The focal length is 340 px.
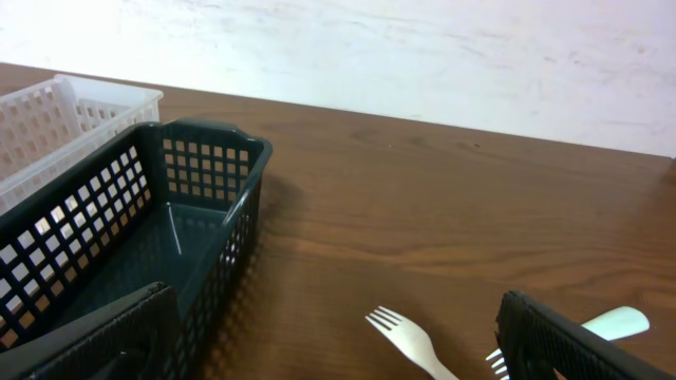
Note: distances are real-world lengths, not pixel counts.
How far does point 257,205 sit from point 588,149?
0.573m

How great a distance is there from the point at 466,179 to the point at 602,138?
1.010 ft

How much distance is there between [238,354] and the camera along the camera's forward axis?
23.3 centimetres

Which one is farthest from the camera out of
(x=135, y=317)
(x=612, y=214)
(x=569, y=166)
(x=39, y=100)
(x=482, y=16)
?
(x=569, y=166)

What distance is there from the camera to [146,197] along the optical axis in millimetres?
335

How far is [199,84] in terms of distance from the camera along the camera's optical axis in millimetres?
578

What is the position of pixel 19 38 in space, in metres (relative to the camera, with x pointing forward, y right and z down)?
(0.567, -0.525, -0.250)

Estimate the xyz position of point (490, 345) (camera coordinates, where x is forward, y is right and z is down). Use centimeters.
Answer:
(25.9, 11.8, 12.0)

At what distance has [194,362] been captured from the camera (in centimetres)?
21.4

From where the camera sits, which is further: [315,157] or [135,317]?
[315,157]

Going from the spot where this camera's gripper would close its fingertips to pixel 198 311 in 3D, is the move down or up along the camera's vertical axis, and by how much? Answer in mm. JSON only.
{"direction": "down", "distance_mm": 36}

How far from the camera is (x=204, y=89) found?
0.581 metres

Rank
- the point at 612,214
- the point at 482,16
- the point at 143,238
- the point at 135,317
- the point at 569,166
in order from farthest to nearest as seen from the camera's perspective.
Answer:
the point at 569,166, the point at 482,16, the point at 612,214, the point at 143,238, the point at 135,317

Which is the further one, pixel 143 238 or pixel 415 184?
pixel 415 184

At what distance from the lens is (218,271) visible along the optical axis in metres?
0.217

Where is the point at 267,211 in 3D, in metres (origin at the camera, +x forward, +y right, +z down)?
(0.358, -0.070, 0.024)

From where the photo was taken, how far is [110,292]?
258mm

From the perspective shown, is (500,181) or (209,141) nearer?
(209,141)

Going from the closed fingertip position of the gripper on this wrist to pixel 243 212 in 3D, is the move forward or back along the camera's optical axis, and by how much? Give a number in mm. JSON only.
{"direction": "forward", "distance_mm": 155}

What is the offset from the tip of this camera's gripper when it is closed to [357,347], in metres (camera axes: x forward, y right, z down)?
(0.151, 0.017, 0.080)

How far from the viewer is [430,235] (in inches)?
13.96

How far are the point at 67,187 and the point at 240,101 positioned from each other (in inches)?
14.79

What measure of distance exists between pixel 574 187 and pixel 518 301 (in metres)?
0.473

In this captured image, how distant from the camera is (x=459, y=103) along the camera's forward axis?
0.557 meters

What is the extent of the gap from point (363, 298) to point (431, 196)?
17.9cm

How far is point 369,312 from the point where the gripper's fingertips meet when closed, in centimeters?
19.0

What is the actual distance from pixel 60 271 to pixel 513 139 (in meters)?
0.609
